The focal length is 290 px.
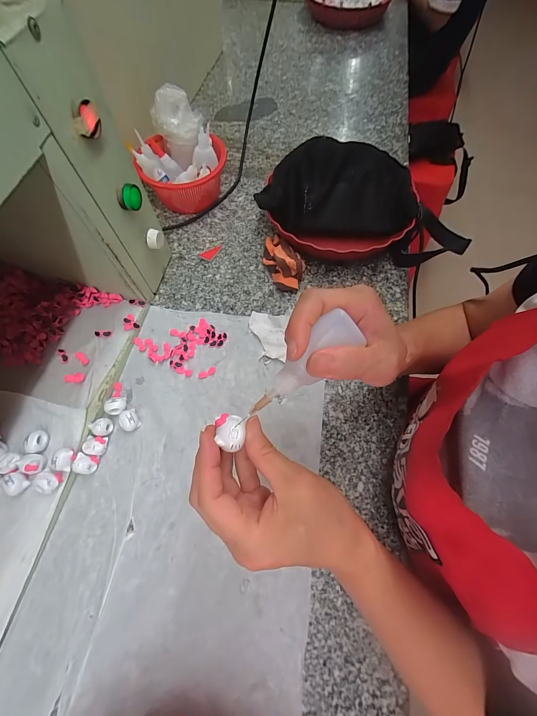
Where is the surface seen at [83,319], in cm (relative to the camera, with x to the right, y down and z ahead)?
(-26.8, -5.5, 41.9)

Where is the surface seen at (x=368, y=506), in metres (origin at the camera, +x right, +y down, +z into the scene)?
(0.117, 0.173, 0.337)

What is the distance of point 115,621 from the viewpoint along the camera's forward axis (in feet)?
0.965

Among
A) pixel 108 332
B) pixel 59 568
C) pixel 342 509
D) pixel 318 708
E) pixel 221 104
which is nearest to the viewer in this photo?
pixel 342 509

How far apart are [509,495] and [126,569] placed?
0.362 meters

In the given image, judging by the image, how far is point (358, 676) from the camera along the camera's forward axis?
0.919 ft

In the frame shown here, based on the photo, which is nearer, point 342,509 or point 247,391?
point 342,509

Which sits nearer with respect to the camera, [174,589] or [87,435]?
[174,589]

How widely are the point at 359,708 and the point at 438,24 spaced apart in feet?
5.311

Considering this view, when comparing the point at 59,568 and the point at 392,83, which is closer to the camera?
the point at 59,568

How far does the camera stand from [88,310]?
16.78 inches

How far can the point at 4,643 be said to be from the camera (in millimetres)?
285

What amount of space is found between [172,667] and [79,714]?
8.6 centimetres

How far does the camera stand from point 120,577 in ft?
1.016

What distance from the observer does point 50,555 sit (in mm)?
319

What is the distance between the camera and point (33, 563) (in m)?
0.307

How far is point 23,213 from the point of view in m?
0.347

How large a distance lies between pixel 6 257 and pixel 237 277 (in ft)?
1.065

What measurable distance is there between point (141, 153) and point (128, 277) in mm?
243

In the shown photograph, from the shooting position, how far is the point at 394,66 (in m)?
0.730

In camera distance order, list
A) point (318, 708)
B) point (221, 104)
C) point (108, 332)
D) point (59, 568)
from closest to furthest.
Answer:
point (318, 708) < point (59, 568) < point (108, 332) < point (221, 104)

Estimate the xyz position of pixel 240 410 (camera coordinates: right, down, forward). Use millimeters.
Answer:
(-37, 69, 383)

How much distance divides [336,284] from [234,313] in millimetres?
171
